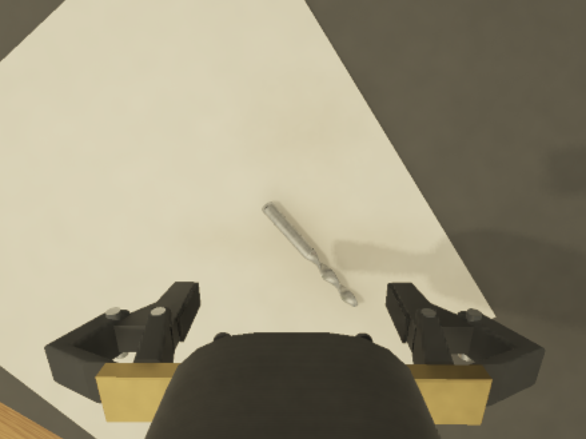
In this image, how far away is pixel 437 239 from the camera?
242 millimetres

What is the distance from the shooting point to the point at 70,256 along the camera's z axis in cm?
23.1

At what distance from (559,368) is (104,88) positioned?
1.349 feet

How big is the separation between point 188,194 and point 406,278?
0.168 meters

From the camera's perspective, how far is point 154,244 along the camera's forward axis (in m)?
0.232

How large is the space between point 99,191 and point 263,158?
11.0cm

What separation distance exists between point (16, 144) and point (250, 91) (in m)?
0.149

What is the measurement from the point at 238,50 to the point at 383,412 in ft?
0.647

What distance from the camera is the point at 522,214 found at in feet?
0.794

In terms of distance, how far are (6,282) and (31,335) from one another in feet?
0.151

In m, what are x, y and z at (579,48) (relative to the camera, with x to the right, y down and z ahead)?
(0.177, -0.105, 0.208)

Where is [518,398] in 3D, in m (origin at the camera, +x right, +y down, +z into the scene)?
(0.201, 0.159, 0.300)

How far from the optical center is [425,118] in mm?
217

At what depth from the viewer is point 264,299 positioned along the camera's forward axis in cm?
25.0

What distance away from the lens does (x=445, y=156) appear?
22.5 centimetres

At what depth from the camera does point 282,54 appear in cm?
19.8

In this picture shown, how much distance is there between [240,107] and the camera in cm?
20.6

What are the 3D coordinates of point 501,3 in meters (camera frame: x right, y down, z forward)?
(0.122, -0.127, 0.198)
